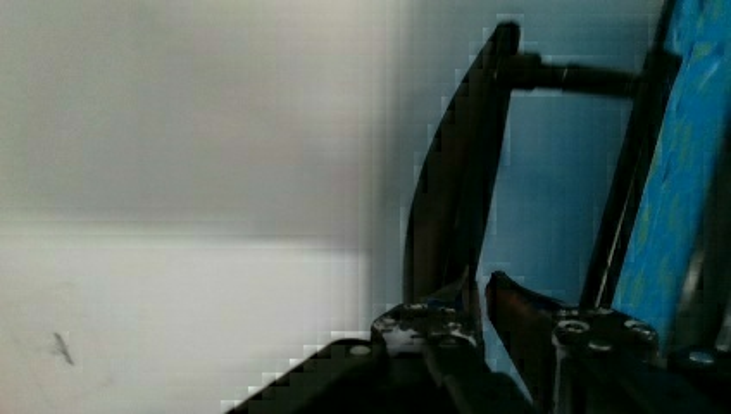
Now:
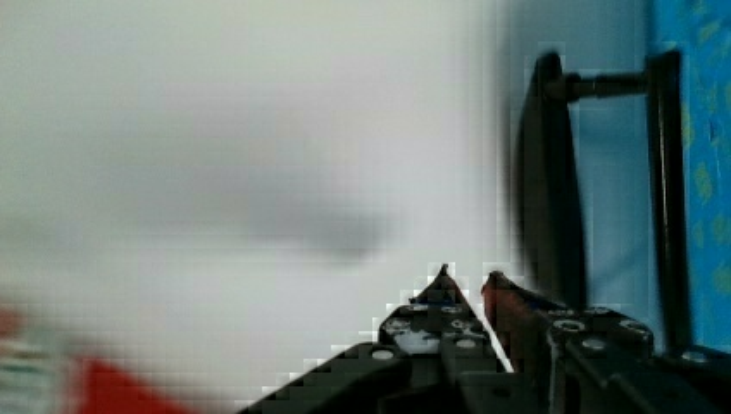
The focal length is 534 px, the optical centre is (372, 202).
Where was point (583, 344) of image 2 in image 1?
on the gripper
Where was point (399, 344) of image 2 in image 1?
on the gripper
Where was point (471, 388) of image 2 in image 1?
on the gripper
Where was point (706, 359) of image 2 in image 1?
on the gripper
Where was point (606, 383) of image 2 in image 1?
on the gripper
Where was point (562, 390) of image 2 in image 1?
on the gripper
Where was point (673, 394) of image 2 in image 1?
on the gripper
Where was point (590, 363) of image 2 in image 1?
on the gripper
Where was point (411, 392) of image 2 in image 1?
on the gripper
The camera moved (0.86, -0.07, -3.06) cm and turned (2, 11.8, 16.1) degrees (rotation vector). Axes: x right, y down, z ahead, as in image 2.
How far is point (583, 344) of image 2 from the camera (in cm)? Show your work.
Match in image 1: it moves with the camera, so can't triangulate
Depth ≈ 11.9 cm
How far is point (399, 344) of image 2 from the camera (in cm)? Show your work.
Match in image 1: it moves with the camera, so can't triangulate
Depth ≈ 11.3 cm
